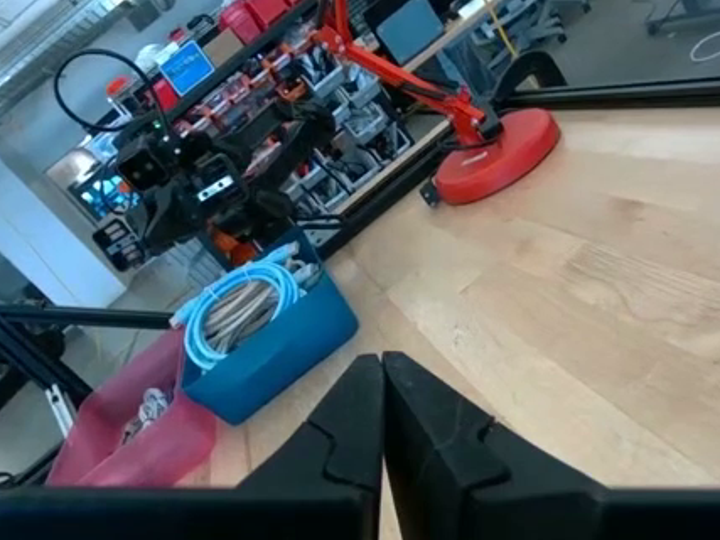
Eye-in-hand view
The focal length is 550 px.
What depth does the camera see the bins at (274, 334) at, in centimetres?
51 cm
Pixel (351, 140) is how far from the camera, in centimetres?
240 cm
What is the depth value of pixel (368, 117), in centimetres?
232 cm
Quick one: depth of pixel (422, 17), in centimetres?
231 cm
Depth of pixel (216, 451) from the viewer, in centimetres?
52 cm
